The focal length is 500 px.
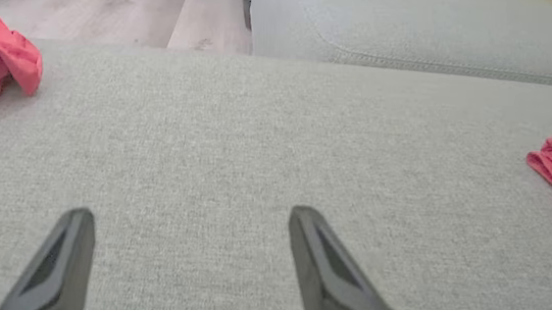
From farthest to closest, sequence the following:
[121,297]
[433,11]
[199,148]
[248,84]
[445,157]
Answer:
1. [433,11]
2. [248,84]
3. [445,157]
4. [199,148]
5. [121,297]

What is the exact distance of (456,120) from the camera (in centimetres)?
36.9

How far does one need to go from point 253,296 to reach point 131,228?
2.50 inches

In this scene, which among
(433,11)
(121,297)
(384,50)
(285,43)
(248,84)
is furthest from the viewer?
(285,43)

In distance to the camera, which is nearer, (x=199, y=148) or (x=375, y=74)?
(x=199, y=148)

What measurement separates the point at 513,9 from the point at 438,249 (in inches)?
28.66

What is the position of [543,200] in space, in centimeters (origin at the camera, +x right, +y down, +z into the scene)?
(14.2, 2.5, 29.2)

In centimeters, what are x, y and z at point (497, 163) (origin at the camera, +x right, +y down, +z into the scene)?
(12.9, 0.6, 31.9)

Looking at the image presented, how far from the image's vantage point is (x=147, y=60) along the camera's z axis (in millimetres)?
414

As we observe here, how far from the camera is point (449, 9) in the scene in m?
0.800

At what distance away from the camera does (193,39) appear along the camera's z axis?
5.525 feet

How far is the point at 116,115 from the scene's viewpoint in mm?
305

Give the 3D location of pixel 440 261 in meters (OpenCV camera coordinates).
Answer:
(0.072, 0.048, 0.236)

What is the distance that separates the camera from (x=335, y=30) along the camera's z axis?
2.375 ft

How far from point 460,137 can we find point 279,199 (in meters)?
0.151

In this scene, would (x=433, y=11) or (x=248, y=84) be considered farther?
(x=433, y=11)

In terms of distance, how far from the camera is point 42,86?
0.335 metres

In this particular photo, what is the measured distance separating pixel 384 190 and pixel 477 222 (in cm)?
4.6

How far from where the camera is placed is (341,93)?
1.274ft

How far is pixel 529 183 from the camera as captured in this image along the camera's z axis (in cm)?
30.5

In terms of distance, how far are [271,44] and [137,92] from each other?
2.317 ft

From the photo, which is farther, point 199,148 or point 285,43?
point 285,43

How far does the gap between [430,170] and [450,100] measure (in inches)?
4.80
